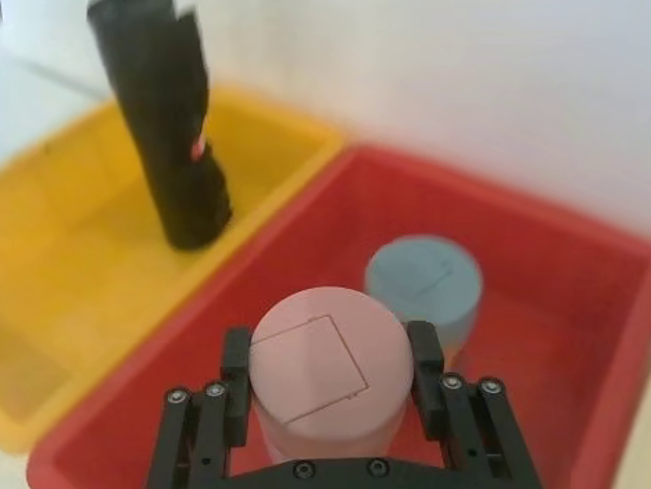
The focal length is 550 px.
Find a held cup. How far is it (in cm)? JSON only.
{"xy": [325, 368], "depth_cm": 15.7}
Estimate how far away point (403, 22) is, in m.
0.30
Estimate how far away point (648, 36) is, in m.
0.23
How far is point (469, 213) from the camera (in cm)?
30.3
